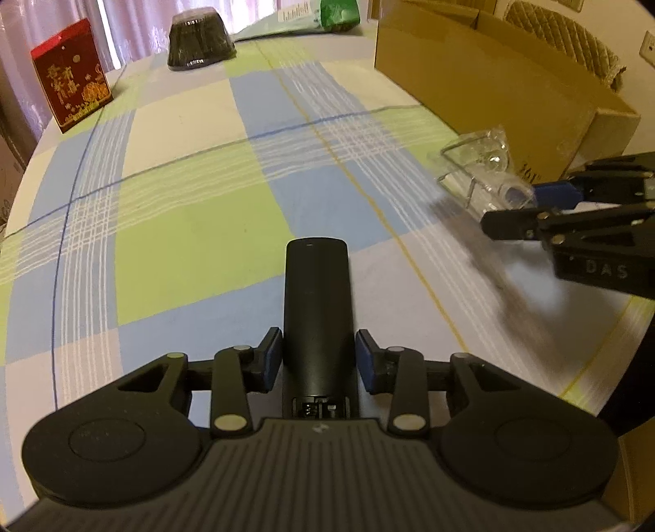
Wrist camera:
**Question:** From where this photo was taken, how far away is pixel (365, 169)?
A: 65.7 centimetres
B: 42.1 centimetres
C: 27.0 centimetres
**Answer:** C: 27.0 centimetres

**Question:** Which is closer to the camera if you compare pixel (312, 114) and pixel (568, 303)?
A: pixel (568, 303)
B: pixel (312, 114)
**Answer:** A: pixel (568, 303)

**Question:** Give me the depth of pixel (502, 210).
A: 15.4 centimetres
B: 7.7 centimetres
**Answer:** A: 15.4 centimetres

